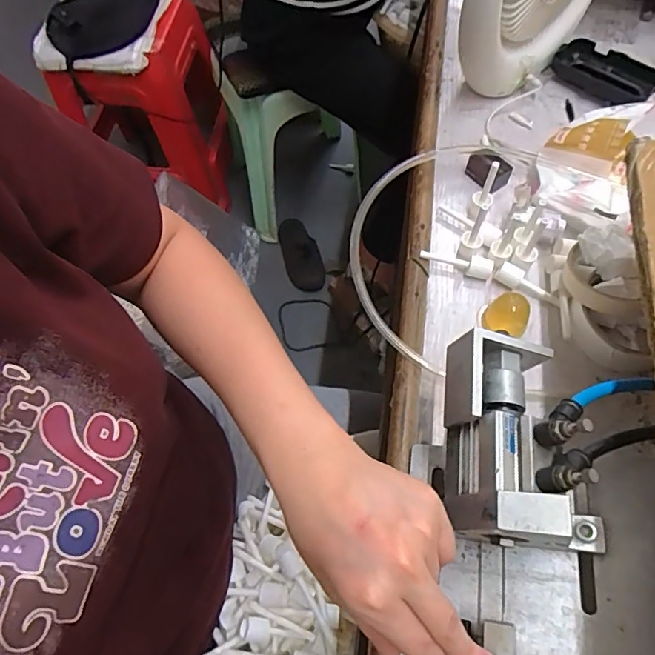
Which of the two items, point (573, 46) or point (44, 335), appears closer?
point (44, 335)

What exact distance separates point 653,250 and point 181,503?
1.139ft

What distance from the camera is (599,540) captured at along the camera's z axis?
0.954 feet

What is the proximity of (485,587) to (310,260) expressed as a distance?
1027 millimetres

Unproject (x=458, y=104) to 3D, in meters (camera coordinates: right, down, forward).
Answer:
(0.150, -0.255, 0.570)

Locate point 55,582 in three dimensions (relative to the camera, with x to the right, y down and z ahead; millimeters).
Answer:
(-120, 113, 220)

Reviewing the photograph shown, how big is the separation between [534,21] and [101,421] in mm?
540

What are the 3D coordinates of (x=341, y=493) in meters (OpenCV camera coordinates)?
(0.007, 0.085, 0.256)

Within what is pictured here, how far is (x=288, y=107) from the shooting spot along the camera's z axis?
102.6cm

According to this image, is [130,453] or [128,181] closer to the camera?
[130,453]

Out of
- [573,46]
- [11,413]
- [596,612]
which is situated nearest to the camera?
[11,413]

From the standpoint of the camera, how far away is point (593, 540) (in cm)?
29.0

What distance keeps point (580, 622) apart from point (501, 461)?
0.105m

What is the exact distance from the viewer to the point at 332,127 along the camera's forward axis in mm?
1528

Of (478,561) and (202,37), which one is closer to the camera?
(478,561)

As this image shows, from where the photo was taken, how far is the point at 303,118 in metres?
1.561

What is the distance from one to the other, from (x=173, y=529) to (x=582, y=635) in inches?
9.98

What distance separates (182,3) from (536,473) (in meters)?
1.265

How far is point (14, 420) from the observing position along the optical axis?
0.694 feet

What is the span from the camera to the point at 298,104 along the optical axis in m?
1.014

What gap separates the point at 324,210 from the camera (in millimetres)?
1515

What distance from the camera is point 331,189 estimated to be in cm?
150.3

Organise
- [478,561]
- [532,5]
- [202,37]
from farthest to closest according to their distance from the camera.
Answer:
[202,37]
[532,5]
[478,561]
